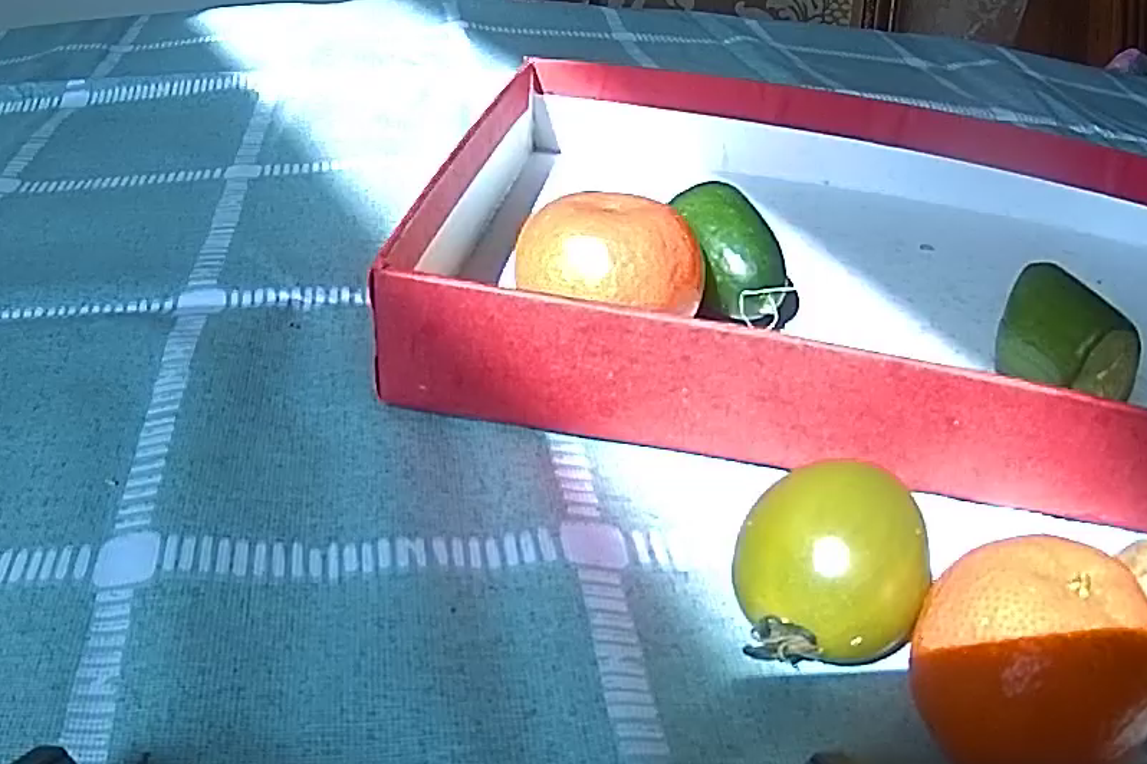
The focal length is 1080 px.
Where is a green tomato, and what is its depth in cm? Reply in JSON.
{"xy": [832, 563], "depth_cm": 16.3}
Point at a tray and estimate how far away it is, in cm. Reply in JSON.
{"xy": [904, 220], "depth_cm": 33.3}
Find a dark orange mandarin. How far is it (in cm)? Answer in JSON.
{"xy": [1041, 641], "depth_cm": 14.1}
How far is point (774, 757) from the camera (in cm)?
16.5
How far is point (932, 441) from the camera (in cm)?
20.7
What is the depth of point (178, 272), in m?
0.299
